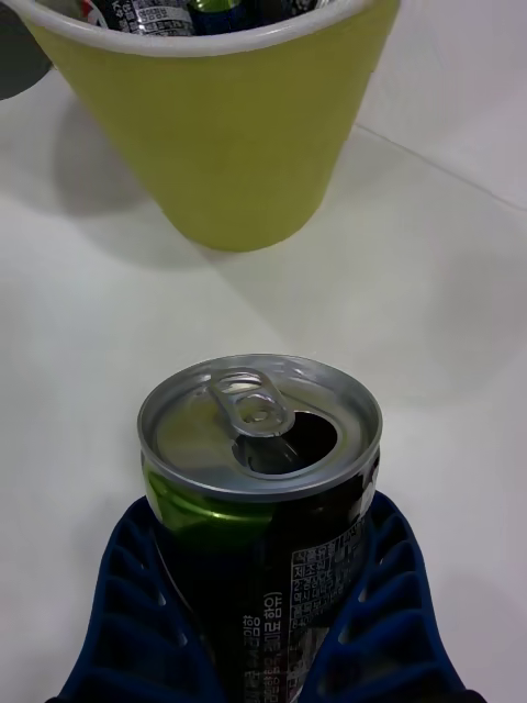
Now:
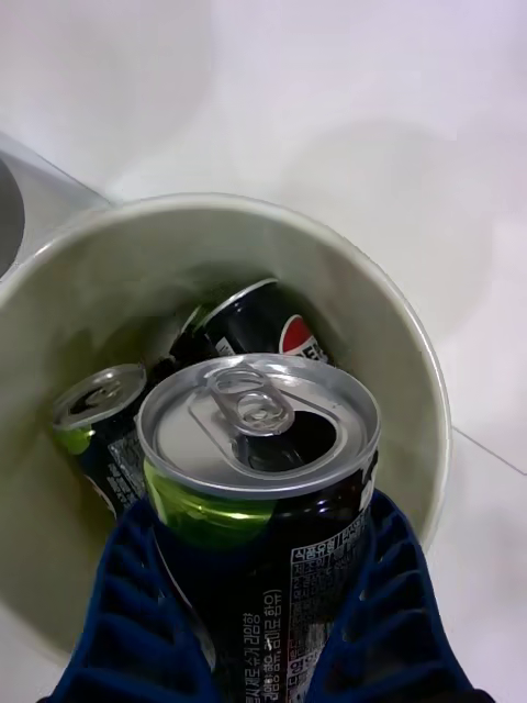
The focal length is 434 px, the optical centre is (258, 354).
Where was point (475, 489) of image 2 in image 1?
out of view
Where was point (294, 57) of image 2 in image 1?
out of view
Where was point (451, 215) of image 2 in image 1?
out of view
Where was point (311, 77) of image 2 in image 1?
out of view
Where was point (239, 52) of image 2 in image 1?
out of view
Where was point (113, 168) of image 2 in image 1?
out of view
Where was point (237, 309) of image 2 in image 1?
out of view
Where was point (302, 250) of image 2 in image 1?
out of view
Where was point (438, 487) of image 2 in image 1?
out of view
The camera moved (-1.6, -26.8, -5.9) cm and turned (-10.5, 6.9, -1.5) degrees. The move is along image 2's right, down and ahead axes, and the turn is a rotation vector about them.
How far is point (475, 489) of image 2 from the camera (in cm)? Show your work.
Same point in image 1: out of view, so can't triangulate
Estimated depth ≈ 42.6 cm
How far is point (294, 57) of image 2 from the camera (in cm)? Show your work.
Same point in image 1: out of view, so can't triangulate
Estimated depth ≈ 40.4 cm
